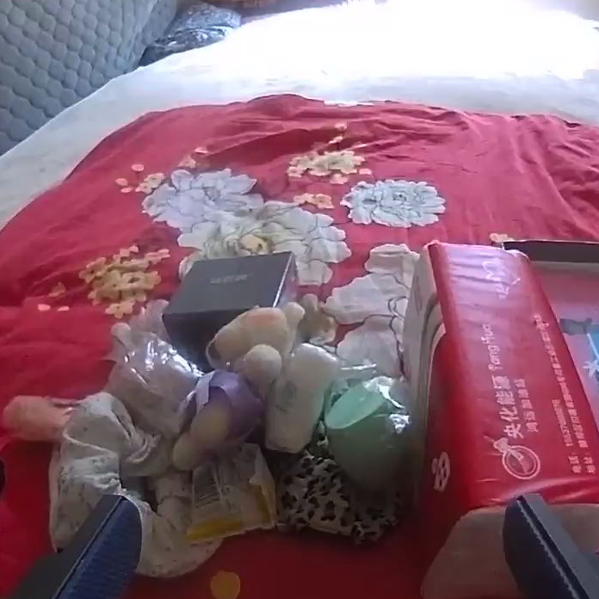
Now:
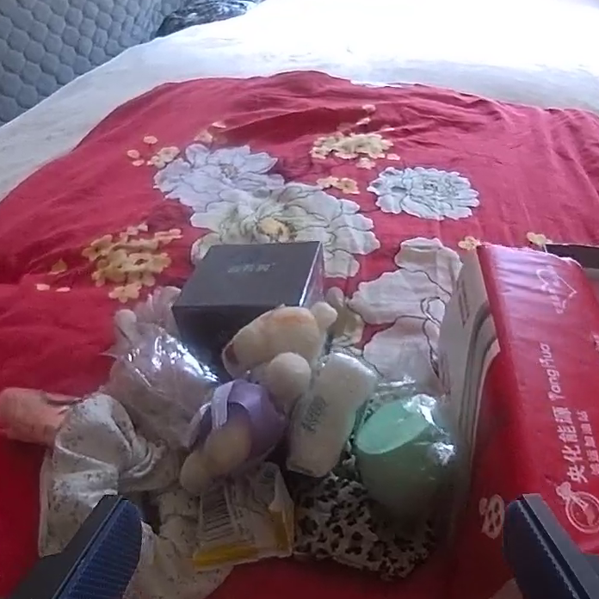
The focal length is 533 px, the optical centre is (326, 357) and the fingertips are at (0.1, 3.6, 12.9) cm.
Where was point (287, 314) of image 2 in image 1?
[261, 314]
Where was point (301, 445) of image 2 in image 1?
[276, 424]
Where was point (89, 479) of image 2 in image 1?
[94, 464]
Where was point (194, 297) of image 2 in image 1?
[180, 306]
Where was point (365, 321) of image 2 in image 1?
[338, 322]
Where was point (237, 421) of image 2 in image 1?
[218, 402]
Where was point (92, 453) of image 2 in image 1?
[96, 441]
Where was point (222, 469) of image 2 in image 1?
[207, 445]
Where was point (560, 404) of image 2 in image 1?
[499, 373]
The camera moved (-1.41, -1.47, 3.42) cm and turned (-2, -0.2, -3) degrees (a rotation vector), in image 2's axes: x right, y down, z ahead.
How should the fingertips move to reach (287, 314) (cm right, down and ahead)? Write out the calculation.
Same point in image 1: (261, 314)
Lens distortion: small
Corrected for the turn = (261, 314) rotated by (2, 0.2, 3) degrees = (265, 292)
Disparity in x = 265 - 287 = -22 px
Pixels from centre = 265 - 326 = -61 px
Depth = (focal length * move right - pixels from centre * move ahead) / disparity = (533 * (-1.41) - (-61) * 3.42) / (-22) = (-751.53 - (-208.62)) / (-22) = -542.91 / (-22) = 24.7 cm
Right of the camera = (x - centre x) * depth / focal length = (287 - 326) * 24.7 / 533 = -1.8 cm
Down from the camera = (y - centre y) * depth / focal length = (314 - 357) * 24.7 / 533 = -2.0 cm
Offset = (right, down, depth) - fingertips = (-1.8, -2.0, 24.7) - (0.1, 3.6, 12.9) = (-1.9, -5.6, 11.8) cm
Between the fingers? no
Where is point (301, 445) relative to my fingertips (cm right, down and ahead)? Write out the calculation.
Same point in image 1: (276, 424)
Lens distortion: small
Corrected for the turn = (276, 424) rotated by (2, 0.2, 3) degrees = (275, 403)
Disparity in y = 403 - 445 = -42 px
Pixels from centre = 403 - 357 = 46 px
Depth = (focal length * move down - pixels from centre * move ahead) / disparity = (533 * (-1.47) - 46 * 3.42) / (-42) = (-783.51 - 157.32) / (-42) = -940.83 / (-42) = 22.4 cm
Right of the camera = (x - centre x) * depth / focal length = (301 - 326) * 22.4 / 533 = -1.1 cm
Down from the camera = (y - centre y) * depth / focal length = (445 - 357) * 22.4 / 533 = 3.7 cm
Offset = (right, down, depth) - fingertips = (-1.1, 3.7, 22.4) - (0.1, 3.6, 12.9) = (-1.2, 0.1, 9.5) cm
Between the fingers? no
